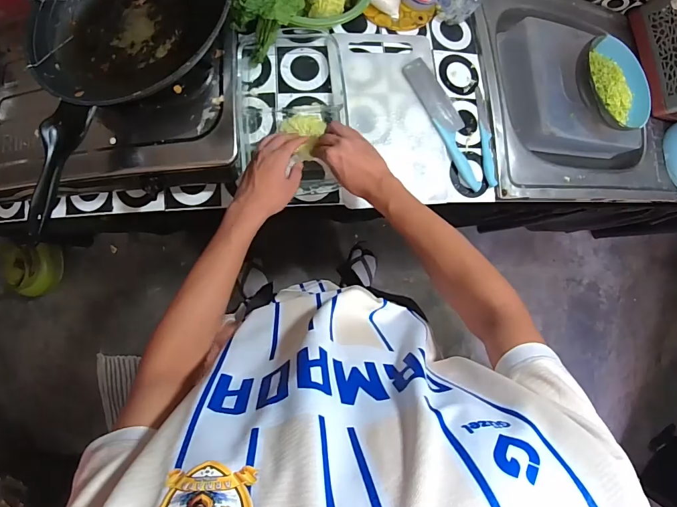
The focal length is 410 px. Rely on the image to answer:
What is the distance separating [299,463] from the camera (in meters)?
0.232

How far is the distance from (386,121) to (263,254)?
90.0cm

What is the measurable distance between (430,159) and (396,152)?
6.6 centimetres

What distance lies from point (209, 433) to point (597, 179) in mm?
915

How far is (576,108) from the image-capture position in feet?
2.429

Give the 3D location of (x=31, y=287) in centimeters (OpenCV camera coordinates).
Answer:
(-110.6, 13.8, 119.2)

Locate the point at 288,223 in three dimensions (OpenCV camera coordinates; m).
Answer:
(-0.188, -0.113, 1.534)

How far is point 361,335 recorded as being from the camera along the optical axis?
0.426 m

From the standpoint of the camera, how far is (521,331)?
40.5cm

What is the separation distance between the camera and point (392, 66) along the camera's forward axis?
27.70 inches

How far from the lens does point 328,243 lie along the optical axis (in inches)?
60.49

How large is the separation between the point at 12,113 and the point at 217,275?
74.0 centimetres

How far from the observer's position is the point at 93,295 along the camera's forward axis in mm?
1475

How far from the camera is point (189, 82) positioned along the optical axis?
53.8 centimetres

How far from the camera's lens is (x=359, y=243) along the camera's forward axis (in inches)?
60.87

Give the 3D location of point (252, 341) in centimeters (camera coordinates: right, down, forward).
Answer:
(-8.9, 9.4, 42.3)
